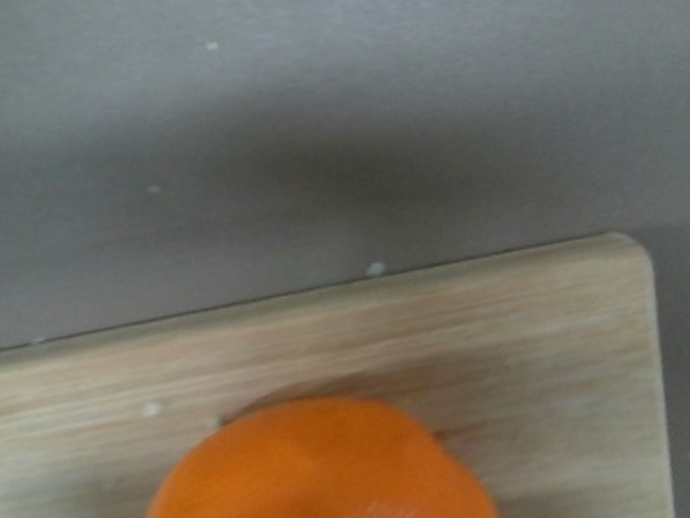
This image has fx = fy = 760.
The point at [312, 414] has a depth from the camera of 0.15 meters.
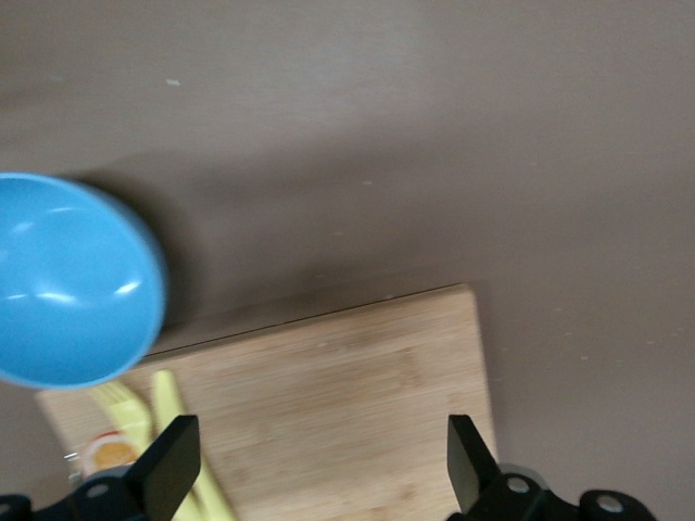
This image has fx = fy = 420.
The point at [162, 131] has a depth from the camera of 0.27 meters.
